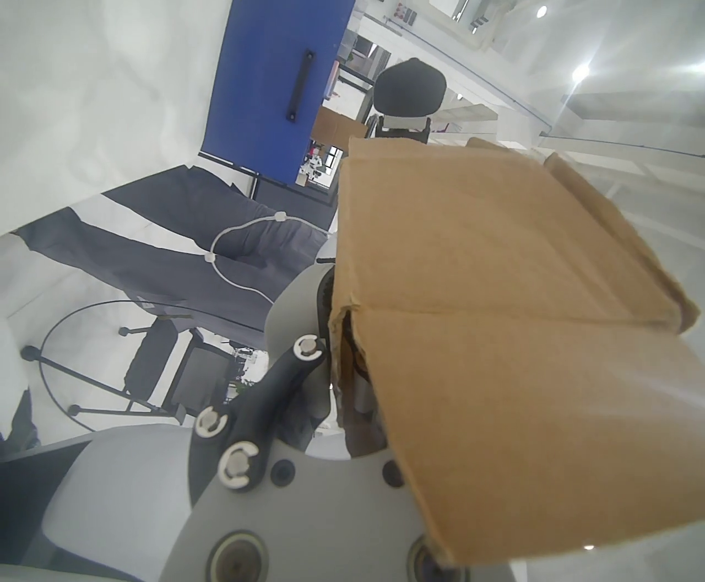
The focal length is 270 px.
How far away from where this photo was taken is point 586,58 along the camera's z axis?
3772mm

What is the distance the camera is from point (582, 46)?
3.756 metres

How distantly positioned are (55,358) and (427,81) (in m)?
1.727

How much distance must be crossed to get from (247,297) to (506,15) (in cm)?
754.9

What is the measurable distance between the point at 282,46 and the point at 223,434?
2.239 ft

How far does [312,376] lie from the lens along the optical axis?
0.276ft

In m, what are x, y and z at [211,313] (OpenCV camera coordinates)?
(-0.359, 0.062, 0.718)

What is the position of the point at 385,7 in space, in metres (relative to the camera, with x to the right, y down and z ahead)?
(0.779, -5.098, 4.395)

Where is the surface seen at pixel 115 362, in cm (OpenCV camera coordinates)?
(-141.9, 45.0, 157.7)

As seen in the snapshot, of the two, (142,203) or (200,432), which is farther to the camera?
(142,203)

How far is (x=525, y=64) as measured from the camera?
15.782 feet

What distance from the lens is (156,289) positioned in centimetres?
69.5

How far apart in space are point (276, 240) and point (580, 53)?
6392 millimetres

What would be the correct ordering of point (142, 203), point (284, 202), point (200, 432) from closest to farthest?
point (200, 432), point (142, 203), point (284, 202)

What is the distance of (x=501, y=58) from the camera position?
4849mm

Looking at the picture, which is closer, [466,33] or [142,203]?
[142,203]

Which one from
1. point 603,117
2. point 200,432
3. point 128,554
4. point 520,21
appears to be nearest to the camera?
point 200,432

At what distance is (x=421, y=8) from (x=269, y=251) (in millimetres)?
6377

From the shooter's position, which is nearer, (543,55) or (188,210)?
(188,210)

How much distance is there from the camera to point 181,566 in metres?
0.044

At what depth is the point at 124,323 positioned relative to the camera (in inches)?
63.62

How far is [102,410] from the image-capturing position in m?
1.306

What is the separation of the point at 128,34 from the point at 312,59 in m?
0.407
